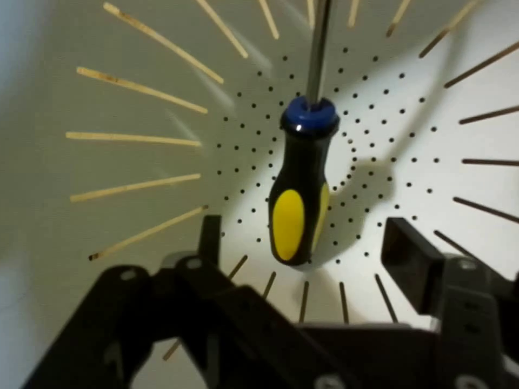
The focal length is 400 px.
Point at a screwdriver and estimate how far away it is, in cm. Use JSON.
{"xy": [298, 198], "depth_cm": 18.5}
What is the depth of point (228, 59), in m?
0.217
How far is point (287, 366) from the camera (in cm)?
7.3
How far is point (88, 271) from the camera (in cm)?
17.6
